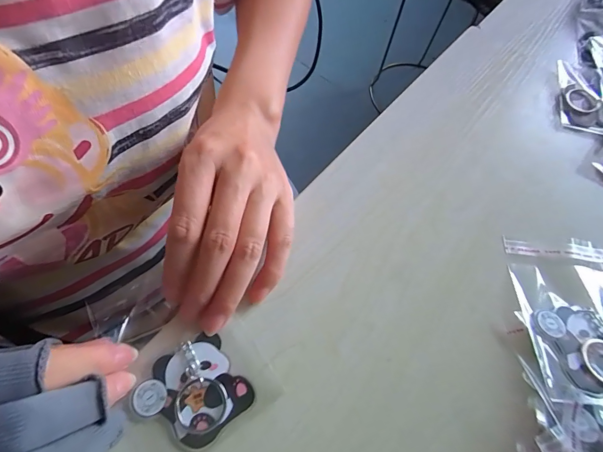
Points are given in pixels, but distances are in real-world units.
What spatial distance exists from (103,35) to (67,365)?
153mm

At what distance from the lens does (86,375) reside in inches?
6.25

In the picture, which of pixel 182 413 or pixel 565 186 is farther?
pixel 565 186

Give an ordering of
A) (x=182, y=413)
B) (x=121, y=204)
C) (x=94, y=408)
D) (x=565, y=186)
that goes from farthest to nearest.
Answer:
(x=565, y=186) > (x=121, y=204) > (x=182, y=413) > (x=94, y=408)

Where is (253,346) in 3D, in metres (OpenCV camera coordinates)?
(-0.027, 0.066, 0.195)

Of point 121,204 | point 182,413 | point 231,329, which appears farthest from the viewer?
point 121,204

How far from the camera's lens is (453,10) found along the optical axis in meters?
1.168

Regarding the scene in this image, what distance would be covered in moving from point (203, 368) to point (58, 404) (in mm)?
64

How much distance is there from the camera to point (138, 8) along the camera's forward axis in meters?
0.169

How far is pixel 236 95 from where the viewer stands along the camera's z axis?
0.256 m

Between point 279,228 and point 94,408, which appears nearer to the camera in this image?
point 94,408

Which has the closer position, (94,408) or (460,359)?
(94,408)

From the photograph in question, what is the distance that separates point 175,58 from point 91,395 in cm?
17.3

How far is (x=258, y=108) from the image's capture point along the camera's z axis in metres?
0.258

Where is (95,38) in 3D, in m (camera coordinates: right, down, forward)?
(-0.097, -0.088, 0.166)

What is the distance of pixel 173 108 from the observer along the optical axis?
0.214m

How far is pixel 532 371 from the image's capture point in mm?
197

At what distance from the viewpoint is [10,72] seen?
15.4 cm

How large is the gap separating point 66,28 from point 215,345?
16.8 centimetres

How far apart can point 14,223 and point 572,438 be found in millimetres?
306

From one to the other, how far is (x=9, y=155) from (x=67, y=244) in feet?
0.269

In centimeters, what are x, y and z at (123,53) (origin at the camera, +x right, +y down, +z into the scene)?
(-8.8, -8.5, 17.5)

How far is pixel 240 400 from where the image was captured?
0.182 meters
